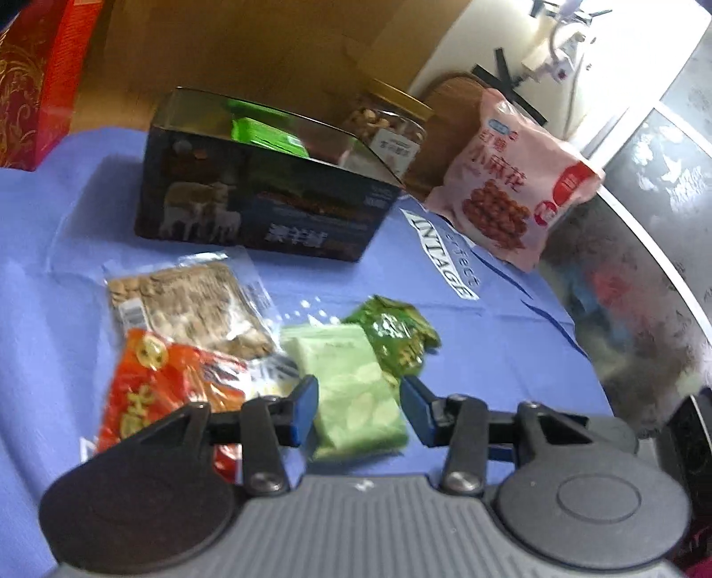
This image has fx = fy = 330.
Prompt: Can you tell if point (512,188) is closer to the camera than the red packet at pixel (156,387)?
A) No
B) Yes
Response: A

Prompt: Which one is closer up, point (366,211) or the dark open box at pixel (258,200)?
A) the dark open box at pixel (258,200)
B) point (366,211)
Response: A

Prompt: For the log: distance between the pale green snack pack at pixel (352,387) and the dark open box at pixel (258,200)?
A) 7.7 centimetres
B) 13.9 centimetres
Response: B

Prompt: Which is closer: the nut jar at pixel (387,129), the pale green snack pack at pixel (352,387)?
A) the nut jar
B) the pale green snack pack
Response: B

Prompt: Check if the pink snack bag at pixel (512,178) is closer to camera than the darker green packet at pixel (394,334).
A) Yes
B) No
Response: B

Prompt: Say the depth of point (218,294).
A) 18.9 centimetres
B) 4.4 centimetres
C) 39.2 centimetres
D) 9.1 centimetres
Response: A

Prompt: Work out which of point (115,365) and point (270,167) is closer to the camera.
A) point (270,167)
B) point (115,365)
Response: B

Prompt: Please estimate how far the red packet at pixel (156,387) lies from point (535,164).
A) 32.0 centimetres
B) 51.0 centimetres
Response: B

